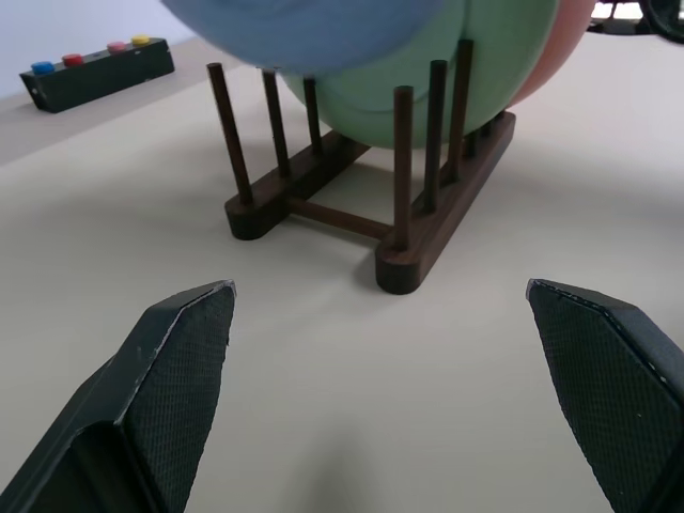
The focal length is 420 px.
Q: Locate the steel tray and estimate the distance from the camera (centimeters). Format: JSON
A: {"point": null, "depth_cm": null}
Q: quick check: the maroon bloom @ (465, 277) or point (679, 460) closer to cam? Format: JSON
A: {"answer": null}
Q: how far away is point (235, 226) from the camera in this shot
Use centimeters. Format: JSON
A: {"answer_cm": 25.9}
